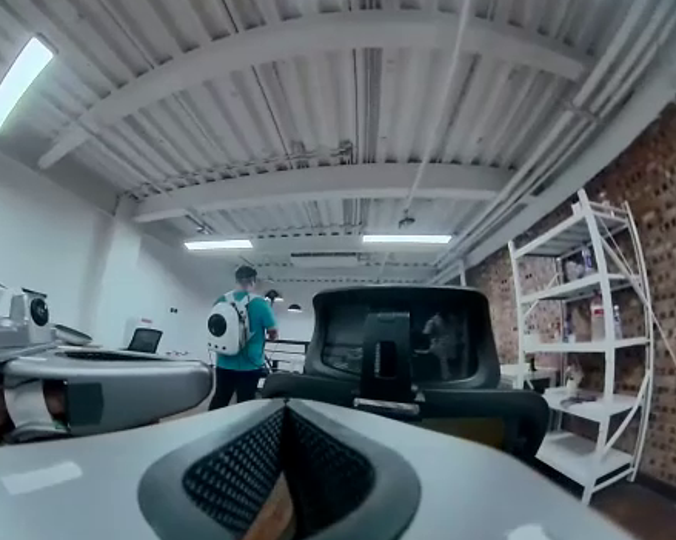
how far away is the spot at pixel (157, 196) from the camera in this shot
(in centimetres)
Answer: About 272.3 centimetres
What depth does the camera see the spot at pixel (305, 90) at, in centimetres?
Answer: About 165.7 centimetres
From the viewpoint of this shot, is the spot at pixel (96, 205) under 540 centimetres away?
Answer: Yes
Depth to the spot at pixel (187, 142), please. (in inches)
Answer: About 78.8 inches
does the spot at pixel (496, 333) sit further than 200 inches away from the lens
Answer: No
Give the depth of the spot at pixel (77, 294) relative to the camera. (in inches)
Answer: About 76.1 inches
